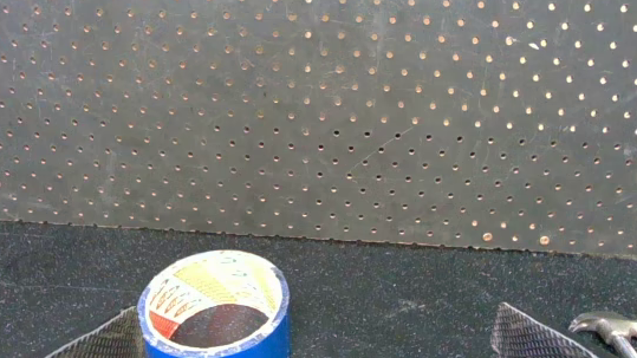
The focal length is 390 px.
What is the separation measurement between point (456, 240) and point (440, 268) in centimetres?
3.6

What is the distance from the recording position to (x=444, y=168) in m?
0.329

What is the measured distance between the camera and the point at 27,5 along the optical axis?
0.309 m

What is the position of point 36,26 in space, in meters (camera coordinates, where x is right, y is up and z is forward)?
(-0.228, 0.123, 0.314)

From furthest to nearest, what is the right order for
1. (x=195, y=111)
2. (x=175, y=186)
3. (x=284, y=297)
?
(x=175, y=186) → (x=195, y=111) → (x=284, y=297)

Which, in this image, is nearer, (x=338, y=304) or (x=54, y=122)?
(x=338, y=304)

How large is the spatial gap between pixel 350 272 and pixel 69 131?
278mm

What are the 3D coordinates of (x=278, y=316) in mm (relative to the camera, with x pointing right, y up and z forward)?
(-24, -81, 226)

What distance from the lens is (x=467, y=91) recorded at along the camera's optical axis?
1.004ft

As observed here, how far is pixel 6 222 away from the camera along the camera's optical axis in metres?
0.381

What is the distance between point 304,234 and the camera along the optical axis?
1.188 feet

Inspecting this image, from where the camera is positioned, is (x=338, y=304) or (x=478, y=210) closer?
(x=338, y=304)

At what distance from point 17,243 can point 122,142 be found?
14.0cm

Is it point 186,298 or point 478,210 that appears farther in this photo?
point 478,210

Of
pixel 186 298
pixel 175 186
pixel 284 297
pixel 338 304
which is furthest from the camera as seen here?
pixel 175 186

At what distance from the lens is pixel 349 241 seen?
363 mm

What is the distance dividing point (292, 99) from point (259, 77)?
32mm

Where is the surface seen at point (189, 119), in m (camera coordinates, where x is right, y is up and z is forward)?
(-0.110, 0.050, 0.332)

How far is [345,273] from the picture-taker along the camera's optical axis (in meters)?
0.327

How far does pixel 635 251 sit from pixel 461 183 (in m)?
0.172

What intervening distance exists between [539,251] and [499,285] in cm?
6.6

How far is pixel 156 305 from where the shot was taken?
0.794ft

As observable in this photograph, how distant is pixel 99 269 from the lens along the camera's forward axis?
0.325 meters
